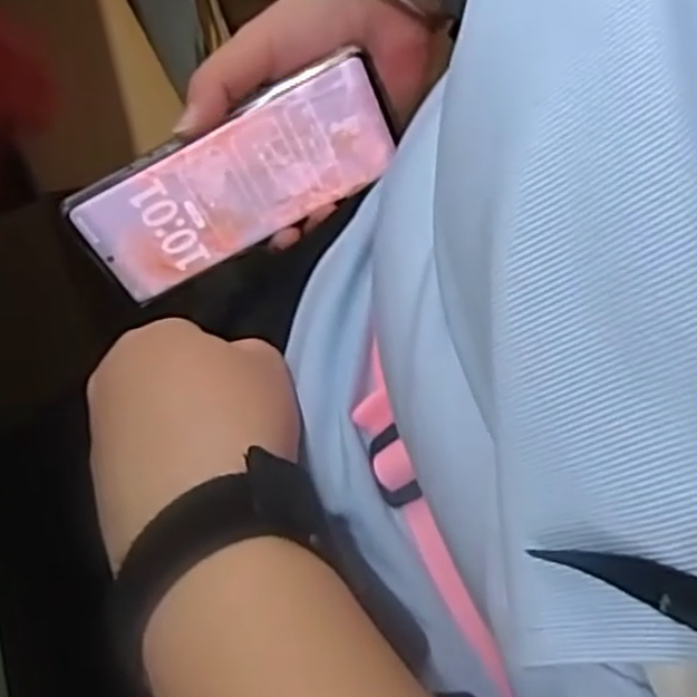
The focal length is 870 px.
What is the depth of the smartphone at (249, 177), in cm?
42.4
